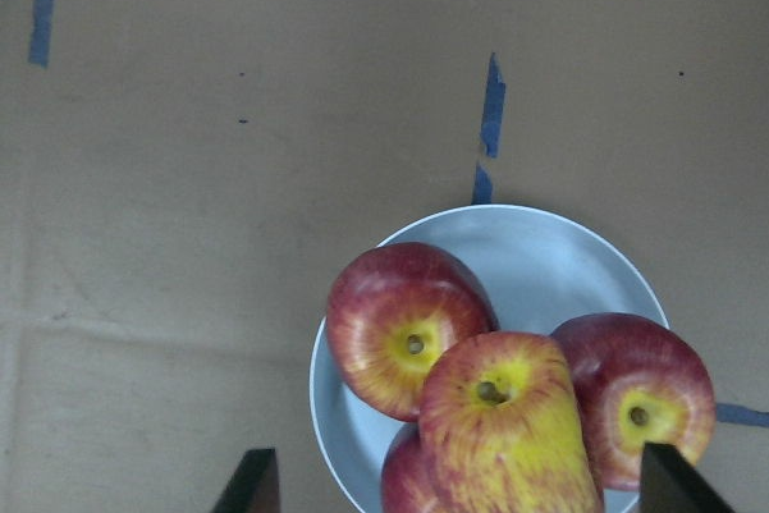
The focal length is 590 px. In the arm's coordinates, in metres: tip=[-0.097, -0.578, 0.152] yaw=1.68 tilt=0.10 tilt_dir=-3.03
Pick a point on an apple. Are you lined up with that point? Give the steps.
Apple: pixel (499, 422)
Spot straight below the gripper: (450, 429)
Error right in the picture ≈ 0.015 m
Error up in the picture ≈ 0.003 m
Picture right, in the arm's axes = (cos(yaw), sin(yaw)) = (cos(1.68), sin(1.68)) = (-0.109, 0.994)
Picture up, in the arm's axes = (-sin(yaw), cos(yaw)) = (-0.994, -0.109)
Move = error right × picture right + error up × picture up = 0.015 × (-0.109, 0.994) + 0.003 × (-0.994, -0.109) = (-0.005, 0.015) m
Goal = tip + move = (-0.097, -0.578) + (-0.005, 0.015) = (-0.102, -0.563) m
Distance to move = √((-0.005)² + 0.015²) = 0.016 m
Lined up (within 0.02 m)? 0.016 < 0.02, so yes
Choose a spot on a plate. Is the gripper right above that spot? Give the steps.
Plate: pixel (547, 271)
Spot straight below the gripper: (450, 429)
Error right in the picture ≈ 0.056 m
Error up in the picture ≈ 0.046 m
Picture right, in the arm's axes = (cos(yaw), sin(yaw)) = (cos(1.68), sin(1.68)) = (-0.109, 0.994)
Picture up, in the arm's axes = (-sin(yaw), cos(yaw)) = (-0.994, -0.109)
Move = error right × picture right + error up × picture up = 0.056 × (-0.109, 0.994) + 0.046 × (-0.994, -0.109) = (-0.052, 0.051) m
Goal = tip + move = (-0.097, -0.578) + (-0.052, 0.051) = (-0.149, -0.527) m
Distance to move = √((-0.052)² + 0.051²) = 0.073 m
Lined up (within 0.02 m)? 0.073 ≥ 0.02, so no
